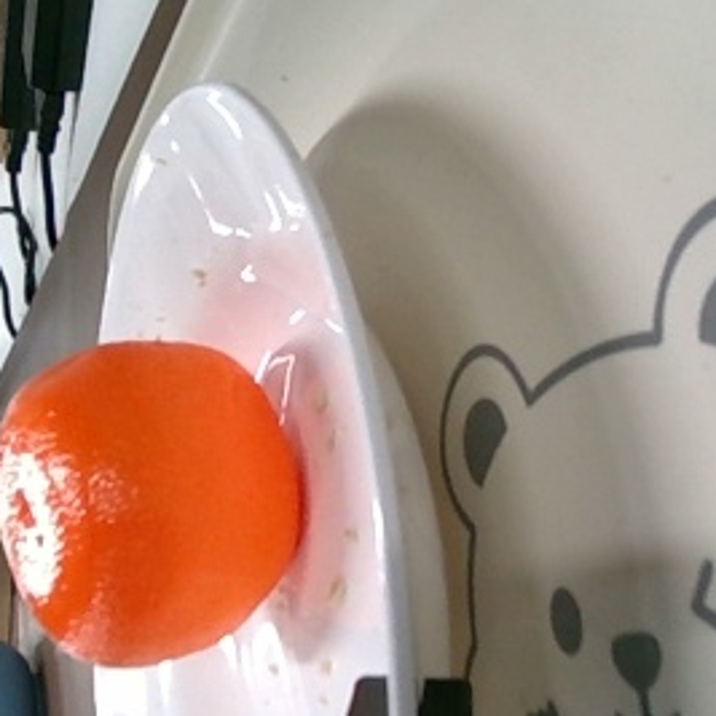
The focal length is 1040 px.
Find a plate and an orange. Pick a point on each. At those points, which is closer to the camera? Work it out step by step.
Plate: at (223, 261), depth ≈ 26.0 cm
Orange: at (146, 475), depth ≈ 22.5 cm
Depths: 22.5 < 26.0
Answer: orange
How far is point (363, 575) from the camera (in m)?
0.221
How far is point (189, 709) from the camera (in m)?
0.295
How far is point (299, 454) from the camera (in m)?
0.249
